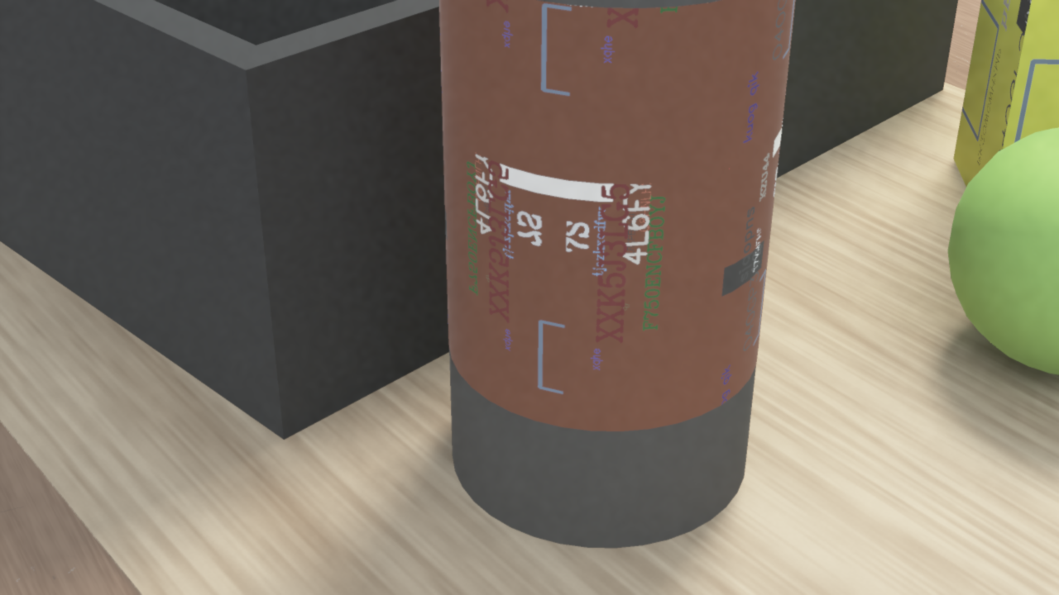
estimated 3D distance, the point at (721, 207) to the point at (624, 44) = 0.052 metres
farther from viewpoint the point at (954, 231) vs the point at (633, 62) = The point at (954, 231)
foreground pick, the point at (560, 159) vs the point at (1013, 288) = The point at (560, 159)
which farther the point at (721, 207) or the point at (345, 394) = The point at (345, 394)
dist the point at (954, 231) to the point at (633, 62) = 0.184 metres
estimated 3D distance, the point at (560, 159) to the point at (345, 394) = 0.144 metres
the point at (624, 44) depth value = 0.320 metres
